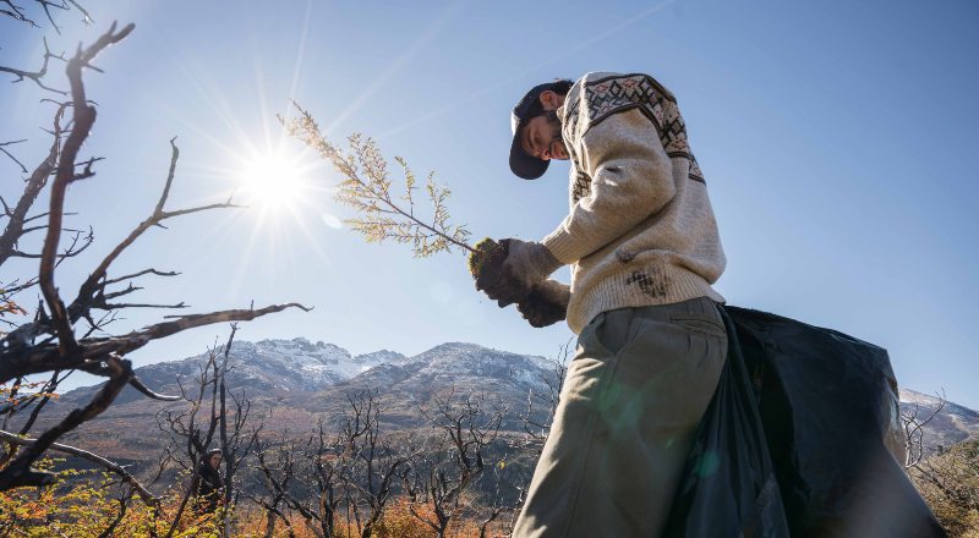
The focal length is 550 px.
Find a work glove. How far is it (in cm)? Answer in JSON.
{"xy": [513, 269], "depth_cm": 157.4}
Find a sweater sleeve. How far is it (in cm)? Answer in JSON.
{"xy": [614, 185], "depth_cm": 127.9}
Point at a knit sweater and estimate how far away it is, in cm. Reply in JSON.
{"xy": [633, 201], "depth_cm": 128.4}
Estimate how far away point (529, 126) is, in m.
1.953
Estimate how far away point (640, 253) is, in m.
1.258
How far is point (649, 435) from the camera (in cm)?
105.2
